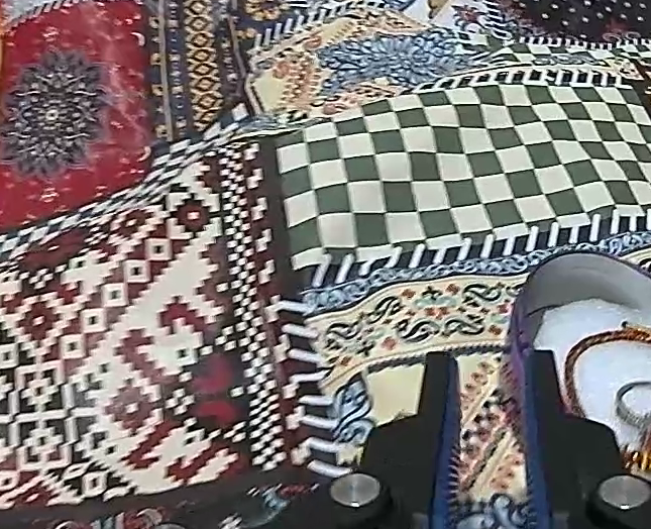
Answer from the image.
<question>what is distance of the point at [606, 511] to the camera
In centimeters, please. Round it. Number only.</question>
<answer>7</answer>
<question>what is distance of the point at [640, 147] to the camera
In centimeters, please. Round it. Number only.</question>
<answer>29</answer>
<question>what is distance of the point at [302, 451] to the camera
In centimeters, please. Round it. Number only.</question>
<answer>21</answer>
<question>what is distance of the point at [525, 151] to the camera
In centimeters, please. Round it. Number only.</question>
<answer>28</answer>
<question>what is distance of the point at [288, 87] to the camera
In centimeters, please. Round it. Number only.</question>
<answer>46</answer>
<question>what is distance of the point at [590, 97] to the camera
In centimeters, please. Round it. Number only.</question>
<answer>31</answer>
